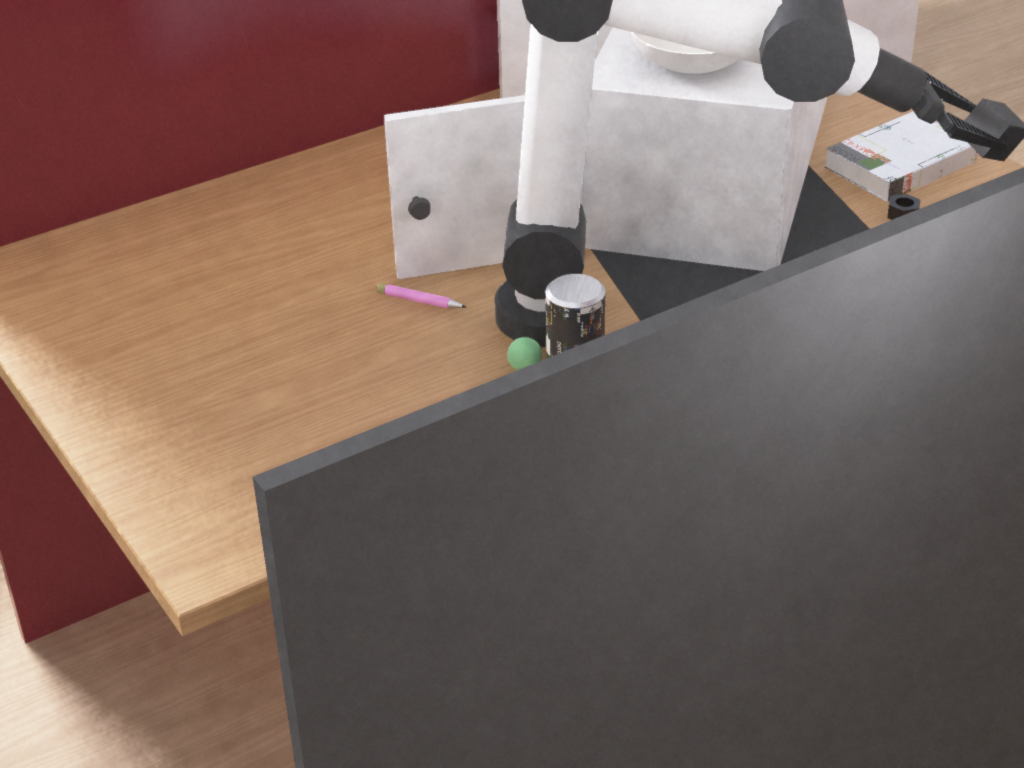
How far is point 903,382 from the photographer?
5.335 ft

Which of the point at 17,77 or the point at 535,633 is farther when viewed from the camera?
the point at 17,77

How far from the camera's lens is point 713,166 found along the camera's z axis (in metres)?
2.077

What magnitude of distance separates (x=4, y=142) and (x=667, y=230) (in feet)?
2.749

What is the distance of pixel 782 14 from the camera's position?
5.643ft

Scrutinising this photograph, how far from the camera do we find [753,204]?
209.3 centimetres

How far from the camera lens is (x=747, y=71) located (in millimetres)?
2089

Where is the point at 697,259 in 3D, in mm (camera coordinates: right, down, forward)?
(232, -156, 2161)

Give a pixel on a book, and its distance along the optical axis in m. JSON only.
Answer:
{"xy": [898, 156], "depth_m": 2.308}

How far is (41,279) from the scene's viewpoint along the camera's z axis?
217.0 cm

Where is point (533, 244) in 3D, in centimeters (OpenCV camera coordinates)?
(2.4, -15.8, 195.0)

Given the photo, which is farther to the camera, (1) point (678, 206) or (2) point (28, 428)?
(2) point (28, 428)

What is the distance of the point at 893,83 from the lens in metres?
1.790

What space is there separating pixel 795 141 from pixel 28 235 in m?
0.992

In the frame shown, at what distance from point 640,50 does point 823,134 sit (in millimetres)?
448

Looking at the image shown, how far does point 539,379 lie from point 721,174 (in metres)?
0.807

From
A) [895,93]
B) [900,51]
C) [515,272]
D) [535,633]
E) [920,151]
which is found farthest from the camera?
[900,51]

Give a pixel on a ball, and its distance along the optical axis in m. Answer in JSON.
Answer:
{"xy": [524, 353], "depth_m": 1.960}

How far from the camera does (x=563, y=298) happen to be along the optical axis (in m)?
1.888
